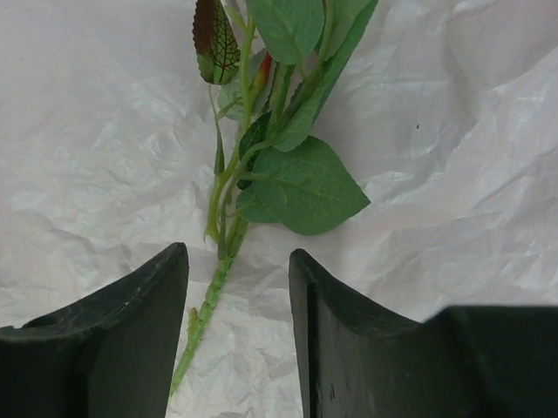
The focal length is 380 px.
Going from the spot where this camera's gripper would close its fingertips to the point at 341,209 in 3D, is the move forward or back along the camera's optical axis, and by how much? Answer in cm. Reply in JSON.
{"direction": "back", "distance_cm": 3.1}

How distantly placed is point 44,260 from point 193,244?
76 mm

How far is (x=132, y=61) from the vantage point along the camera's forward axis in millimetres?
148

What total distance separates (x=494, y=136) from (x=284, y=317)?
0.369 ft

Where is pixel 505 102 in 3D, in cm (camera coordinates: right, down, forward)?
(8.2, -3.9, 14.1)

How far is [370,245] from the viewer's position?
161 millimetres

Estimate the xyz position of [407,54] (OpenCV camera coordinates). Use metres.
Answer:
(0.047, -0.057, 0.140)

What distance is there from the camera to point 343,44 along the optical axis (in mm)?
116

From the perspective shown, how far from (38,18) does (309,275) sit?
0.15 m

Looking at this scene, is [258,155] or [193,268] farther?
[193,268]

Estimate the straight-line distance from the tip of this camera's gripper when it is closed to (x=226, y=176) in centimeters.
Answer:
3.1

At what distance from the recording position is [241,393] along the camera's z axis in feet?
0.60

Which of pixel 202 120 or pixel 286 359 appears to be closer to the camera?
pixel 202 120

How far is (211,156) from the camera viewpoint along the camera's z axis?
156 millimetres

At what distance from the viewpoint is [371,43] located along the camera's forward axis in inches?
5.51

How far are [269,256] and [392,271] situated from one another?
0.05 meters

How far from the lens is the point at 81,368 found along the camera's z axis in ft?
0.19

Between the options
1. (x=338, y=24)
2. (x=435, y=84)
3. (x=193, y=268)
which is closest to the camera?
(x=338, y=24)

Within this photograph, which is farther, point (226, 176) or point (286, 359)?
point (286, 359)

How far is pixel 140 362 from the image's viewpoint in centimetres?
8.9

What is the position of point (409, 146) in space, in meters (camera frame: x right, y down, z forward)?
(0.050, -0.024, 0.149)

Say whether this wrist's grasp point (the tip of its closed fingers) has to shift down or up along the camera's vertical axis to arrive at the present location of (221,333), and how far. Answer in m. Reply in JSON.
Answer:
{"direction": "down", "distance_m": 0.042}

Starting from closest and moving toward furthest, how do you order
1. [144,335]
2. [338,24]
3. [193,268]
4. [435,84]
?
[144,335] < [338,24] < [435,84] < [193,268]

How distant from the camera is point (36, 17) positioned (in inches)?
5.78

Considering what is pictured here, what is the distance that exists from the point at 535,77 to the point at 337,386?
134 mm

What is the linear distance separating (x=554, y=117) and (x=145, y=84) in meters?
0.16

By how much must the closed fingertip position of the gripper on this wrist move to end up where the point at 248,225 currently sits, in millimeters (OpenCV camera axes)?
(3, -10, 12)
